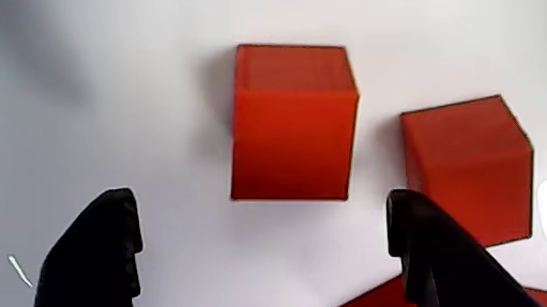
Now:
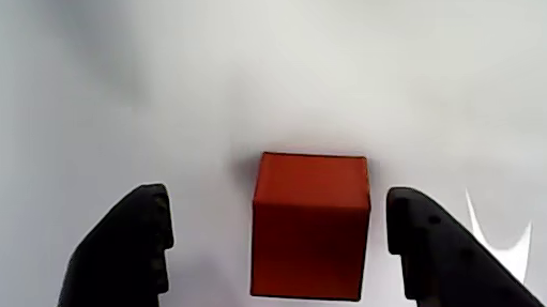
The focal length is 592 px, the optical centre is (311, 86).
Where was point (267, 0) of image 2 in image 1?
out of view
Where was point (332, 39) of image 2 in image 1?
out of view
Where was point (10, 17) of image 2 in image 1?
[97, 15]
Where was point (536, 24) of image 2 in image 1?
out of view
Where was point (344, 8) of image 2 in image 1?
out of view
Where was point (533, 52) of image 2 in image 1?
out of view
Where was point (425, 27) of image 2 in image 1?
out of view
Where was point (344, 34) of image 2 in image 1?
out of view
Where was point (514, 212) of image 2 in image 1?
out of view
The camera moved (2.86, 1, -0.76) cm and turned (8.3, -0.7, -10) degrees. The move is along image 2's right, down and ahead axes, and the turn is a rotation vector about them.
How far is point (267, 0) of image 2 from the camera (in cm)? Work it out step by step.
Match in image 1: out of view, so can't triangulate
Depth by eye ≈ 10.9 cm
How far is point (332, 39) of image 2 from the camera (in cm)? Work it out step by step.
Match in image 1: out of view, so can't triangulate
Depth by eye ≈ 11.1 cm
